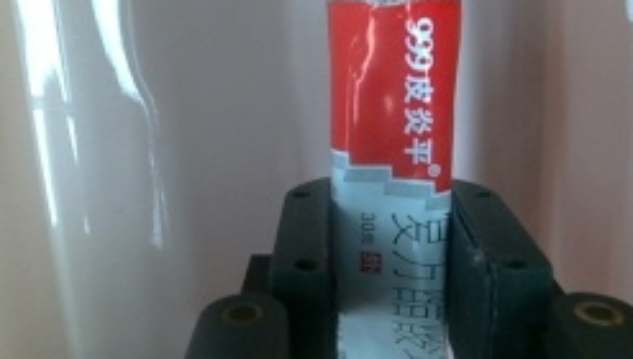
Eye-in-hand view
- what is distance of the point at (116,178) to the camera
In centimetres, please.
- roughly 16.6 cm
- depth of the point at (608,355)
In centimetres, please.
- roughly 6.2 cm
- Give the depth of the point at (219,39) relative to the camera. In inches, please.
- roughly 6.1 in
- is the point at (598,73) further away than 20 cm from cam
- no
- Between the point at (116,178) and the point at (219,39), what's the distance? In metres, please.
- roughly 0.051 m
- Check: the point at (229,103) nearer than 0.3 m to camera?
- yes
